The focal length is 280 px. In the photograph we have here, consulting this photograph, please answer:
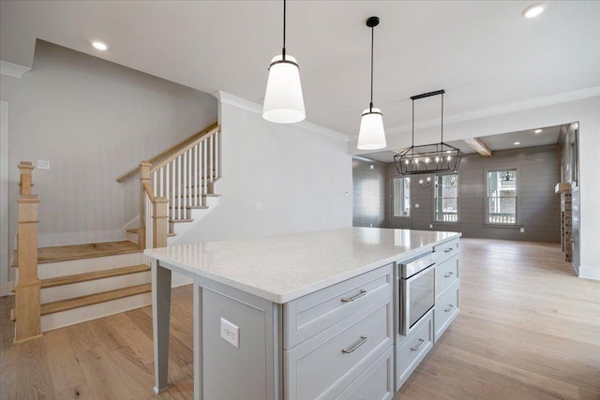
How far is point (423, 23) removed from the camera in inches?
99.1

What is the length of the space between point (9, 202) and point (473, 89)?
629cm

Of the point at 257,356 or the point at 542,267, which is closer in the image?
the point at 257,356

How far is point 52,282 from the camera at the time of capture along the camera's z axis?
2.67 m

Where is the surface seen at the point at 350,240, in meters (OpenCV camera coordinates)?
(0.39, 0.31, 2.14)

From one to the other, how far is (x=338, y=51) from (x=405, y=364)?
2925mm

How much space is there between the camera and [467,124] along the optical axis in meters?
5.06

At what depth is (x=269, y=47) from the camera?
9.59ft

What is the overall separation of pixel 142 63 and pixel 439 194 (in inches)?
383

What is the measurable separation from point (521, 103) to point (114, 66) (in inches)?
255

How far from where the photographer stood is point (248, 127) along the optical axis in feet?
14.9

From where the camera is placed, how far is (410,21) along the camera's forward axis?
247 cm

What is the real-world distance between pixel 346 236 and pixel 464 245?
6499mm

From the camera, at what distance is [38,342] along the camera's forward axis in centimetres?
225

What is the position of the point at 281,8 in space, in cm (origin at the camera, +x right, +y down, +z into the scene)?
(-16, -162, 235)

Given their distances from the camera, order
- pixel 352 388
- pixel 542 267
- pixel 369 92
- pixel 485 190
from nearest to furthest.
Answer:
1. pixel 352 388
2. pixel 369 92
3. pixel 542 267
4. pixel 485 190

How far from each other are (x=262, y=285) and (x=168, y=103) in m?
4.90

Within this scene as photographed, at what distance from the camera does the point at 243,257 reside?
150 centimetres

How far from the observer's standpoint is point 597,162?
13.1 feet

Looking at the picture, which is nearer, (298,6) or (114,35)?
(298,6)

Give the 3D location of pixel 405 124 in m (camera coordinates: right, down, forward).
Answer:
(2.16, -1.55, 5.66)

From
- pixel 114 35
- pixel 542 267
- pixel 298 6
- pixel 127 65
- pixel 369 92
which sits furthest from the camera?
pixel 542 267

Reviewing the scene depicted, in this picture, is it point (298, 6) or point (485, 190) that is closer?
point (298, 6)
